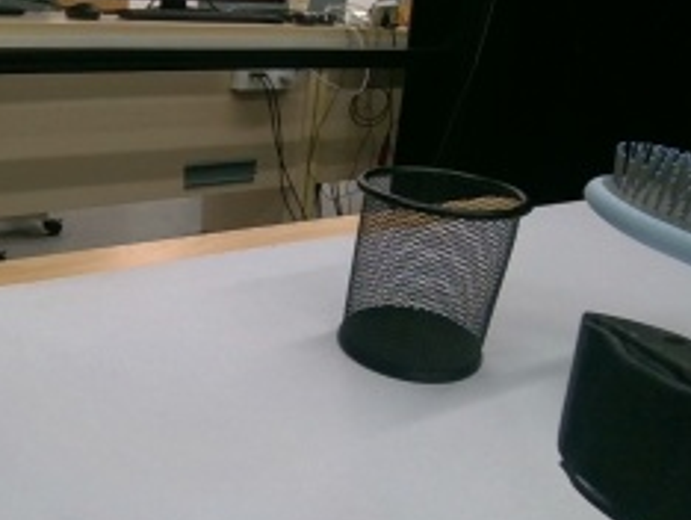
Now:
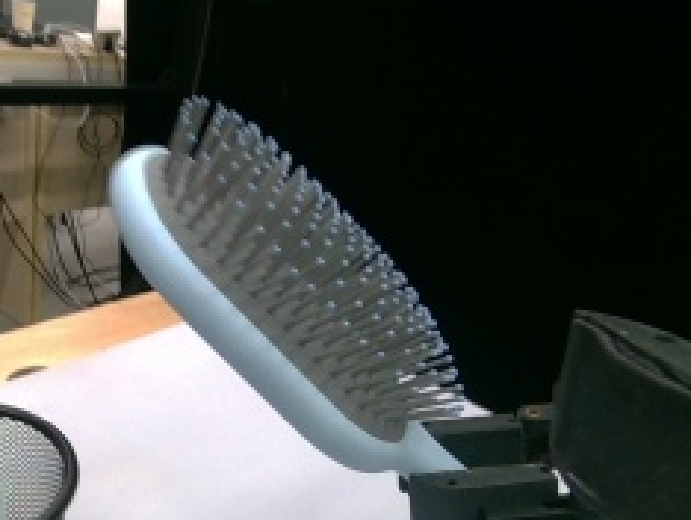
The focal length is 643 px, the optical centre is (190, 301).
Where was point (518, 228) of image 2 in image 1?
out of view
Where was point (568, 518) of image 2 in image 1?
moved
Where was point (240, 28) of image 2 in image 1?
out of view
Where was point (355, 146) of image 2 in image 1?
[666, 98]
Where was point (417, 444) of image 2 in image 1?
out of view
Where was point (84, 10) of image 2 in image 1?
[334, 8]
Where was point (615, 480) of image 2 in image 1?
on the gripper
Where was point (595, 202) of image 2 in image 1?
out of view
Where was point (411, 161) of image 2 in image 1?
out of view
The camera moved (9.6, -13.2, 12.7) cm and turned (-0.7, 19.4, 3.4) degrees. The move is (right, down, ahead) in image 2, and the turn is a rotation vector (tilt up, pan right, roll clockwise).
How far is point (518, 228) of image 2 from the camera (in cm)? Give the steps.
In image 1: out of view, so can't triangulate
Estimated depth ~ 114.7 cm
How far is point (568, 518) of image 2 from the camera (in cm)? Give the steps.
In image 1: it moved, so can't triangulate
Estimated depth ~ 17.8 cm
